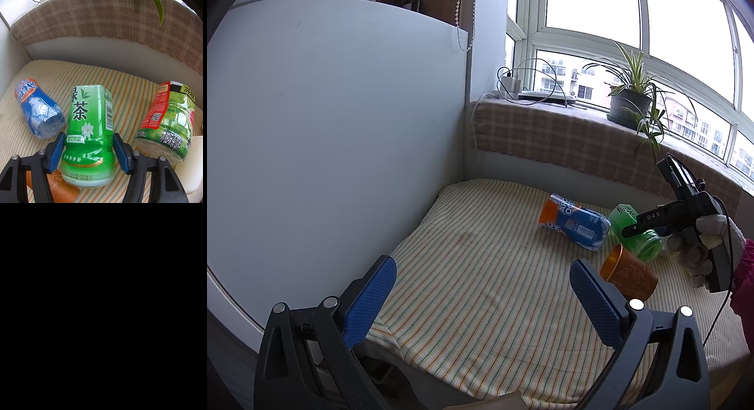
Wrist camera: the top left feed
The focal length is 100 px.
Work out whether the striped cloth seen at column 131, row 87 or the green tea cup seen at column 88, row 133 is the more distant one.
the striped cloth
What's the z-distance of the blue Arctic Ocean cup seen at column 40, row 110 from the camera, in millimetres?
125 mm
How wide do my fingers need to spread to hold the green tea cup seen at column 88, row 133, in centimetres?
4.9 cm
